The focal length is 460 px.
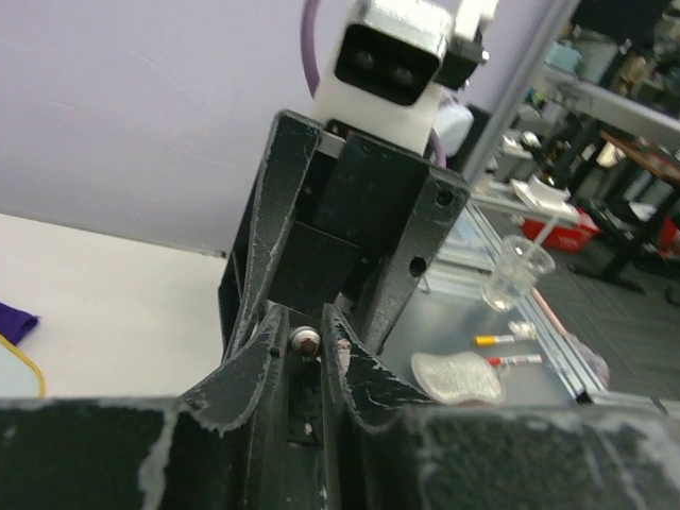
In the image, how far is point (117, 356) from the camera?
0.536 m

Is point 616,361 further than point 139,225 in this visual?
Yes

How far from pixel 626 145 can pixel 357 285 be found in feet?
12.019

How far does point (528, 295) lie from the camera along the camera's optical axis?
0.988m

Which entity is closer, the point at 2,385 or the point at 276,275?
the point at 276,275

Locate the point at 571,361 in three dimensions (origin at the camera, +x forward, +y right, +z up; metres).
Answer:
(0.847, 0.413, -0.192)

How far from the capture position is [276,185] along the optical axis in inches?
7.88

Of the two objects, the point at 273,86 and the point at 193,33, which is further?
the point at 273,86

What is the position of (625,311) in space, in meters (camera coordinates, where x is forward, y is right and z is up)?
(2.901, 1.737, -0.348)

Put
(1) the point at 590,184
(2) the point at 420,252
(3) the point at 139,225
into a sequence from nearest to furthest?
(2) the point at 420,252, (3) the point at 139,225, (1) the point at 590,184

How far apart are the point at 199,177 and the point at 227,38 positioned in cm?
22.4

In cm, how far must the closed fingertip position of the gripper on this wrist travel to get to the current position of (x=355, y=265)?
8.1

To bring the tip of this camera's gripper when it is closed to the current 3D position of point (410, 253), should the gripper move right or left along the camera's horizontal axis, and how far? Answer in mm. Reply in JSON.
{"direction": "right", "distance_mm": 42}

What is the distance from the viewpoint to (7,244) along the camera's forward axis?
61.7cm

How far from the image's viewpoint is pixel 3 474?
29 millimetres

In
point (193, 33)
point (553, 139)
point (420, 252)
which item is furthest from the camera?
point (553, 139)

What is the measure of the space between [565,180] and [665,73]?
3.170 m

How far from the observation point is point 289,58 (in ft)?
2.167

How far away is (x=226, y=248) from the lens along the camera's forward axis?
835mm

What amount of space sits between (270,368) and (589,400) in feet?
2.607

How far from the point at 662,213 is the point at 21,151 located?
3.616m

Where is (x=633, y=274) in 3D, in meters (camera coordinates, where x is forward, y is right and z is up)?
(3.449, 2.124, -0.143)

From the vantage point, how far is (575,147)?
1.331 meters

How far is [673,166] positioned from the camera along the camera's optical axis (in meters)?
3.200

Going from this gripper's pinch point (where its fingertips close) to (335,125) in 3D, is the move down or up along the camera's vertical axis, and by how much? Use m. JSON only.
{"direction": "up", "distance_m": 0.080}

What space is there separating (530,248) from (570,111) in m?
0.319

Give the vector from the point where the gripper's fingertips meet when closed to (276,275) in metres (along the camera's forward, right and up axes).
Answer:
(0.077, -0.020, 0.009)
